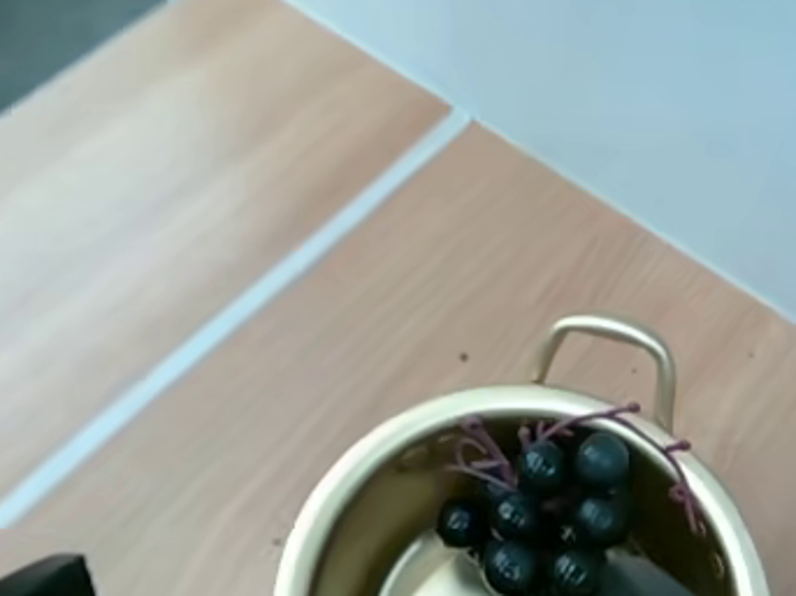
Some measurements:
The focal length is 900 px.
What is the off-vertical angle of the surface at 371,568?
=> 15°
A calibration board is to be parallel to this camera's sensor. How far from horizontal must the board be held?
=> 34°
